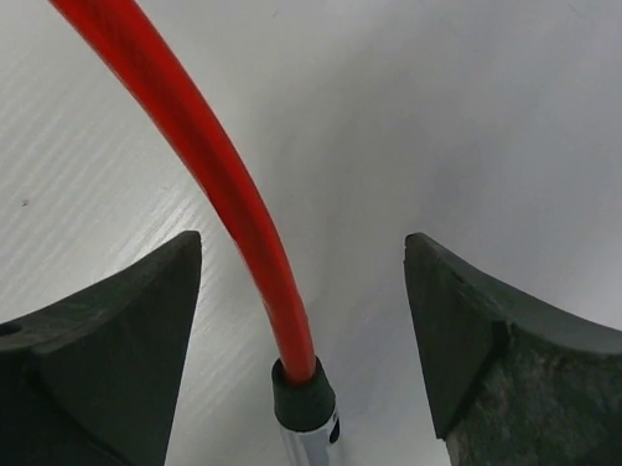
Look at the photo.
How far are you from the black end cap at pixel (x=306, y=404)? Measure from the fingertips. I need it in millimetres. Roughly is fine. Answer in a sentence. It's 66 mm.
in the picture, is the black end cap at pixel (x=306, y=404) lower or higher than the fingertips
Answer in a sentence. The black end cap at pixel (x=306, y=404) is lower in the picture.
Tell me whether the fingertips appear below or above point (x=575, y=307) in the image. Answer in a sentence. In the image, the fingertips are above point (x=575, y=307).
